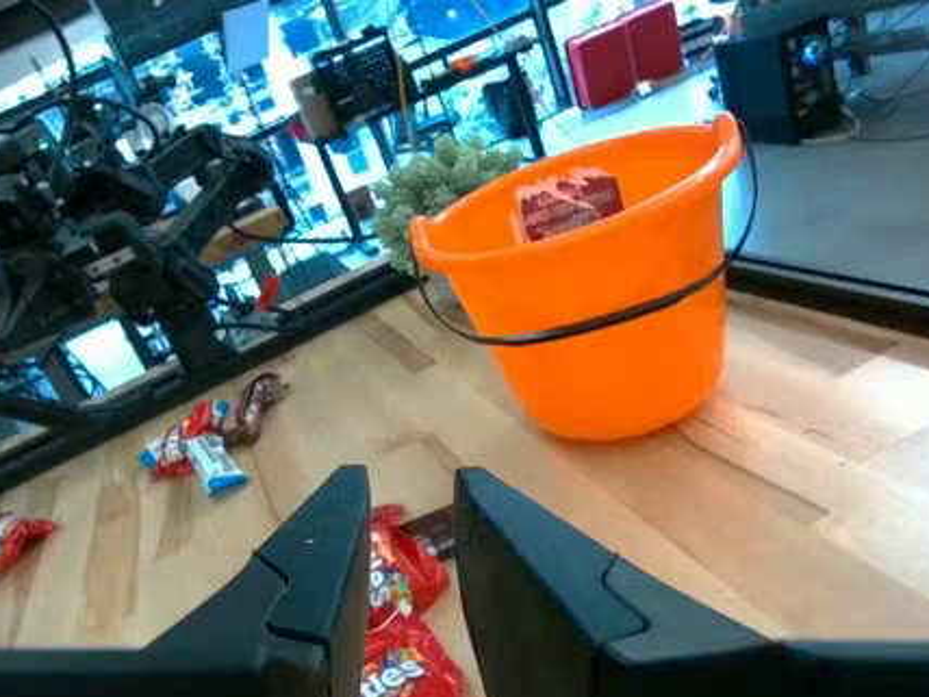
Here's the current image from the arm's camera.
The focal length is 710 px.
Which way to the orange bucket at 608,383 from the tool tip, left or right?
right
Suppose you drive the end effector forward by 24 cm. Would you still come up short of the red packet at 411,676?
Nope
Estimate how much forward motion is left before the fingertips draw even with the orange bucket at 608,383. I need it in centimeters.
23.7
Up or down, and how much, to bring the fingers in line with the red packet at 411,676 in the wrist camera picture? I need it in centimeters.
16.2 down
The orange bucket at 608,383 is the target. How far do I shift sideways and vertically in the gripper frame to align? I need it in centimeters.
11.3 right; 6.7 down
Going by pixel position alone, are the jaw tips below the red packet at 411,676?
Nope
